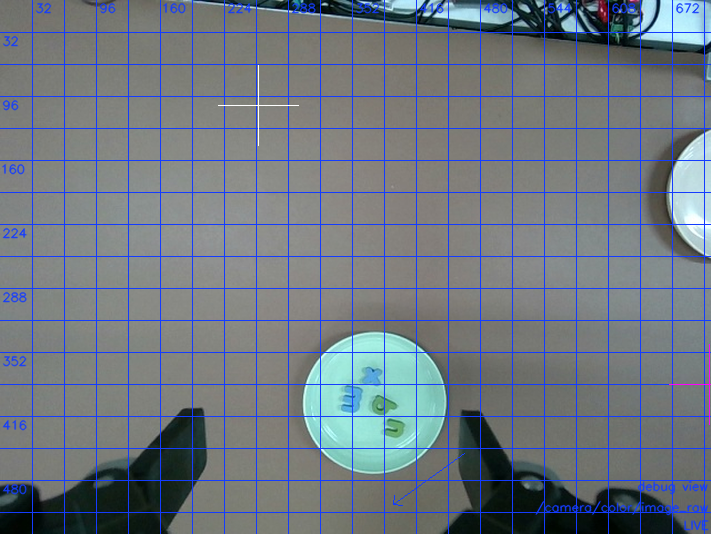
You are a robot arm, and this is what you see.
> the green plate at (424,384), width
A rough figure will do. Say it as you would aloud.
Two hundred one millimetres
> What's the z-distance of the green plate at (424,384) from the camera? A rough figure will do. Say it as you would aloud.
Six hundred twenty millimetres
